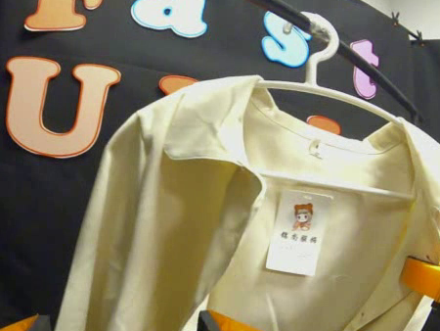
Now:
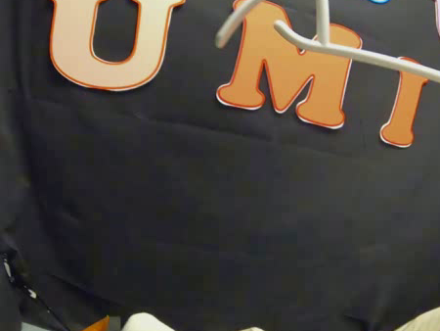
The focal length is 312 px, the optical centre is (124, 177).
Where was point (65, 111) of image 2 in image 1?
[16, 172]
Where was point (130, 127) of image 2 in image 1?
[70, 187]
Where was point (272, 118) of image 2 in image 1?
hidden
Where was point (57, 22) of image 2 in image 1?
[13, 95]
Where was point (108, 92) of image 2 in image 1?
[53, 158]
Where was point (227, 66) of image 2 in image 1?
hidden
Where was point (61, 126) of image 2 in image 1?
[12, 184]
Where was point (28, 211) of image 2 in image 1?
out of view
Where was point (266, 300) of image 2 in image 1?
out of view
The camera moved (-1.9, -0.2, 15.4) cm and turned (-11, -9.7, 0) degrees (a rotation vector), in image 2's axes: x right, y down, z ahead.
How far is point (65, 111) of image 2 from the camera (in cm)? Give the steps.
Same point in image 1: (16, 172)
Lens distortion: too large to triangulate
Depth by eye ≈ 83.6 cm
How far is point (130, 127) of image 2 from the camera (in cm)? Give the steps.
Same point in image 1: (70, 187)
Lens distortion: too large to triangulate
Depth by eye ≈ 80.0 cm
